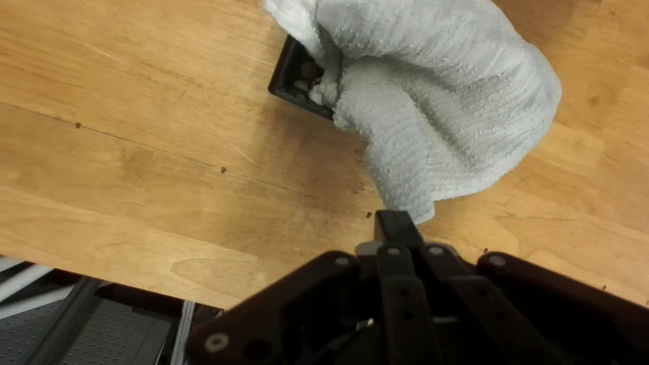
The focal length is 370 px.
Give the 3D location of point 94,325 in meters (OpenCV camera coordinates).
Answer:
(-0.645, 0.393, 1.035)

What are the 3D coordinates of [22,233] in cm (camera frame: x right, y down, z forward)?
(-29.2, 4.7, 35.9)

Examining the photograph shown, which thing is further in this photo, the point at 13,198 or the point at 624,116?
the point at 624,116

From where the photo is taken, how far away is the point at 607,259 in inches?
16.79

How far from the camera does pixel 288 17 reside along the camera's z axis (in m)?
0.198

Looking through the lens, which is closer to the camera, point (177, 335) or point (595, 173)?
point (595, 173)

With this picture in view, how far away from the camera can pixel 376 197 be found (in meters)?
0.381

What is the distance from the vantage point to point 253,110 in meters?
0.347

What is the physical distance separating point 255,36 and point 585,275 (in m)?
0.442

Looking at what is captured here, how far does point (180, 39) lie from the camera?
325 millimetres

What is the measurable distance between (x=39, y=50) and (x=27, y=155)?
94 millimetres

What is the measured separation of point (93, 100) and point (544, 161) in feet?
1.448

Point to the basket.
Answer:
[299,101]

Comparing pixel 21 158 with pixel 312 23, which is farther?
pixel 21 158

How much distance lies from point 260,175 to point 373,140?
0.198 m

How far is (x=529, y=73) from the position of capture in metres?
0.210

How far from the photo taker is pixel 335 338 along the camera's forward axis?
113 mm

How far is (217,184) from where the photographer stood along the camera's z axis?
0.363m

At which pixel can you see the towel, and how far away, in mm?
(446,101), 235 mm
